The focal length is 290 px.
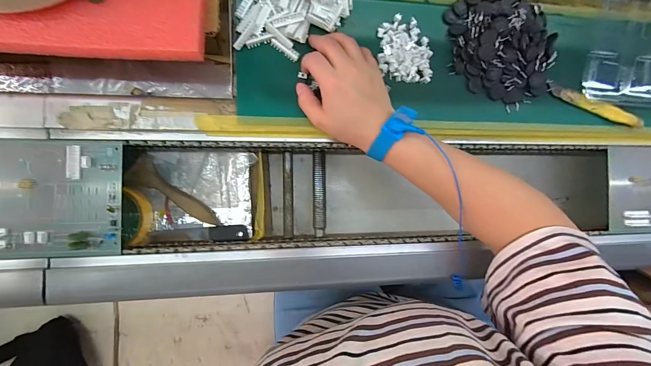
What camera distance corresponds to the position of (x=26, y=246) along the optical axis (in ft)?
0.981

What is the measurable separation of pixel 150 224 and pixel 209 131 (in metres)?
0.172

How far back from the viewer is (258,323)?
55.7cm

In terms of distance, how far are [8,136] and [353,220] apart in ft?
1.386

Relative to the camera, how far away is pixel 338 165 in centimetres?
46.5

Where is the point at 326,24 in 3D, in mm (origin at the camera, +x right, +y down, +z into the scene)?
(1, -183, 338)

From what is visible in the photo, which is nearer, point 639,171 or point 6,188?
point 6,188

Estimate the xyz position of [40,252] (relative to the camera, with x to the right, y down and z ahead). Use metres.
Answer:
(-0.295, 0.072, 0.304)

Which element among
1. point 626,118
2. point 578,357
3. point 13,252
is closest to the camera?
point 578,357

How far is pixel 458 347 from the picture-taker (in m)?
0.233

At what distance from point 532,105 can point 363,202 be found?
0.264 metres

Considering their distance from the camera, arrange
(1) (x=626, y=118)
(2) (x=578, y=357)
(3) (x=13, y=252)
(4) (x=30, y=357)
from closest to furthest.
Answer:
(2) (x=578, y=357) → (3) (x=13, y=252) → (1) (x=626, y=118) → (4) (x=30, y=357)

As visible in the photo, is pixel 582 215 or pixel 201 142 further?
pixel 582 215

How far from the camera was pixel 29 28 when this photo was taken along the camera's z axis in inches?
10.75

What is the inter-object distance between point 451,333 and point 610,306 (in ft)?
0.385

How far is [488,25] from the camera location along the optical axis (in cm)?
35.7

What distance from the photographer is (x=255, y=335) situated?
55.1 centimetres

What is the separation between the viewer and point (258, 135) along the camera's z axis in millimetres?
340

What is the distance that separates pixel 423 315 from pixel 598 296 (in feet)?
0.440

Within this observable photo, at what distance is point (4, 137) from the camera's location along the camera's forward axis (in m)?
0.298

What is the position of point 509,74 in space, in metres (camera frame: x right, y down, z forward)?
(0.229, -0.134, 0.365)

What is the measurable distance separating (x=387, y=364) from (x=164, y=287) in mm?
261

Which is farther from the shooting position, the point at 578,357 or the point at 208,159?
the point at 208,159
